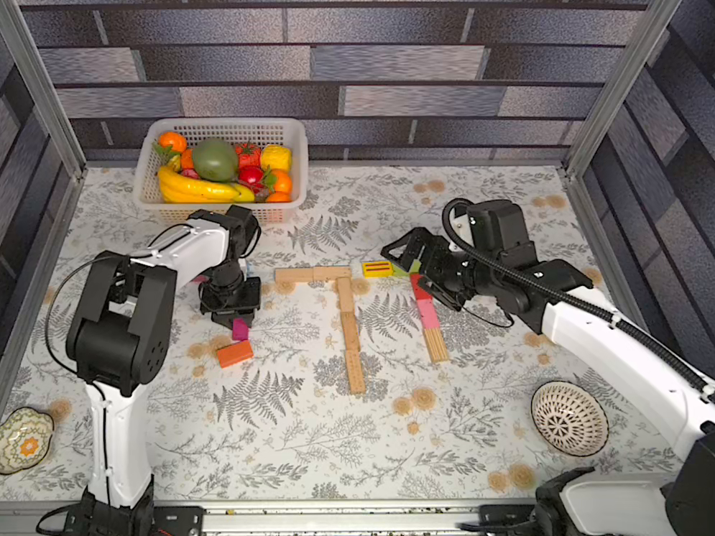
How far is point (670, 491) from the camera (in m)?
0.46
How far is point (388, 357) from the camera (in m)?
0.93
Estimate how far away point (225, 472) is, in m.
0.82
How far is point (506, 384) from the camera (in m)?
0.90
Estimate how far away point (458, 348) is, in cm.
94.2
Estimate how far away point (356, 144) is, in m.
1.24
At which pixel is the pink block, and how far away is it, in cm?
(427, 309), 98.5 cm
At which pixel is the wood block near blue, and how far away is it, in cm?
(345, 287), 101.7 cm
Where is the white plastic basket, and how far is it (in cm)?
(292, 132), 117.1 cm
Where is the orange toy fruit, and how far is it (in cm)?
(175, 140), 115.0 cm
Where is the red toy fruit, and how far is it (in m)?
(251, 156), 1.168 m
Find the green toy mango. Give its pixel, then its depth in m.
(215, 160), 1.103 m
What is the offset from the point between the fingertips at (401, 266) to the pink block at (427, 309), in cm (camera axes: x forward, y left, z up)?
15.1, -7.8, -9.6
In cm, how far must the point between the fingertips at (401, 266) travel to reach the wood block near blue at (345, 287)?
20.6
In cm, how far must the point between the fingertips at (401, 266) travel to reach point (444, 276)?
11.1
